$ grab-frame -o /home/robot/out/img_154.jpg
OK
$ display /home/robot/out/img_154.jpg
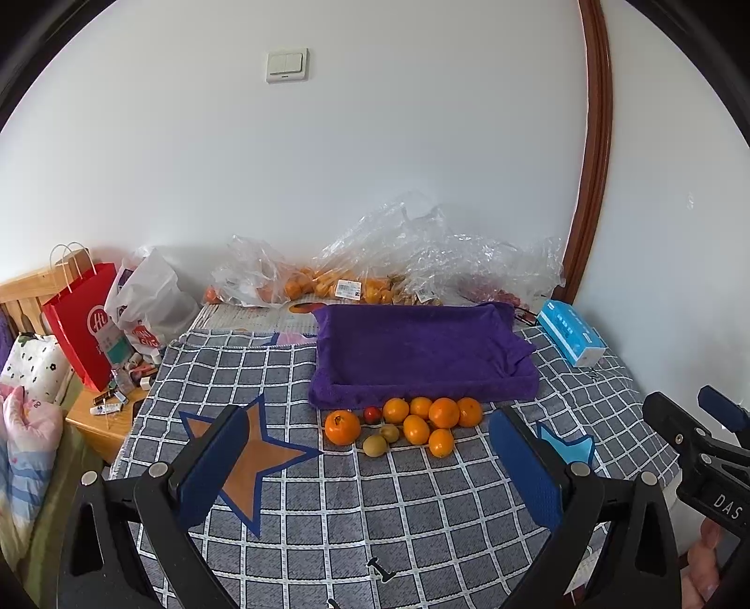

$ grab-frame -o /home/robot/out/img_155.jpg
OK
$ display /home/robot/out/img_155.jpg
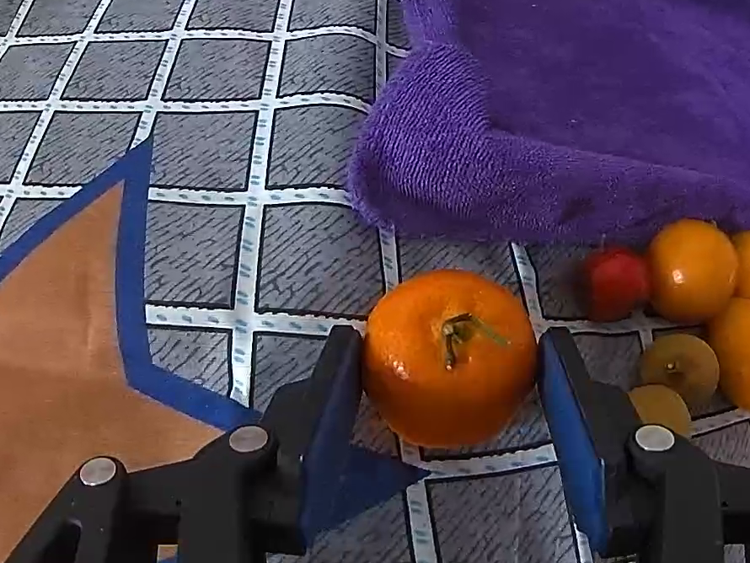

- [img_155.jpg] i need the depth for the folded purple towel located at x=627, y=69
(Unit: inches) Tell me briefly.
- Roughly 9.3 inches from the viewpoint.
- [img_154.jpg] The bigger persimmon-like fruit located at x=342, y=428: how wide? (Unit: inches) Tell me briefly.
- Best guess: 1.7 inches.
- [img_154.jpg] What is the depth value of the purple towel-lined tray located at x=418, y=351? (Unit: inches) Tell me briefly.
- Somewhere near 18.8 inches.
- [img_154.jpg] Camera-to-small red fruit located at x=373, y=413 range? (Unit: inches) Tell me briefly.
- Depth: 13.8 inches.
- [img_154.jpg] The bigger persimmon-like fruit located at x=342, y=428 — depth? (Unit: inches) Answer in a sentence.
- The bigger persimmon-like fruit located at x=342, y=428 sits about 12.3 inches away.
